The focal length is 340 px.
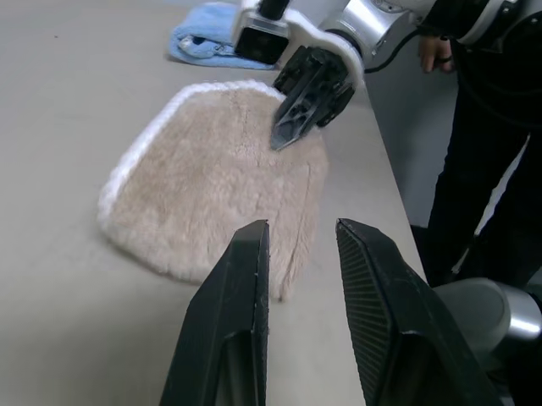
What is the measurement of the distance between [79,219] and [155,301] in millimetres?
84

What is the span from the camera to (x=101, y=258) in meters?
0.188

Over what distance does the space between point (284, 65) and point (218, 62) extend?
0.196 metres

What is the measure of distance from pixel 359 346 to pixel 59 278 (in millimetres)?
169

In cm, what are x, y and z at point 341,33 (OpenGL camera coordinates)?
(6.0, 14.6, -28.1)

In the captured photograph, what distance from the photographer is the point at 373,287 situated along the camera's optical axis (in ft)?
0.225

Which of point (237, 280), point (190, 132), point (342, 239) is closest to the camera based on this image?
point (237, 280)

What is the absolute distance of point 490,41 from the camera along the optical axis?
0.287m

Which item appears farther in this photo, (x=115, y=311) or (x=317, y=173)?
(x=317, y=173)

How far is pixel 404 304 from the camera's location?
62 millimetres

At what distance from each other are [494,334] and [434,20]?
303mm

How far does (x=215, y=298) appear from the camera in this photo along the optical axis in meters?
0.065

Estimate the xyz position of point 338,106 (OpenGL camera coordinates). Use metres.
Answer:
(0.055, 0.080, -0.273)

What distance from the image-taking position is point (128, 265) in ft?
0.607

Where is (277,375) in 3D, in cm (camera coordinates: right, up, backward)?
(0.3, -7.7, -14.9)

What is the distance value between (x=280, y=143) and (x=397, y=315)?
0.196 metres

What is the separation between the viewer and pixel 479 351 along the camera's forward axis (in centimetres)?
33.6

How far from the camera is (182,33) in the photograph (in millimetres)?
422

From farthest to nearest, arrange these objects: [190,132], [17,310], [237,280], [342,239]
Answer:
[190,132]
[17,310]
[342,239]
[237,280]

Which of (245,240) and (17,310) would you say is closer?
(245,240)

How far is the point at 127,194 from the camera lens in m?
0.189

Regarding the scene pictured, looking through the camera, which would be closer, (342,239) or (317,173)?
(342,239)

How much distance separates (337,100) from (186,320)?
238 mm
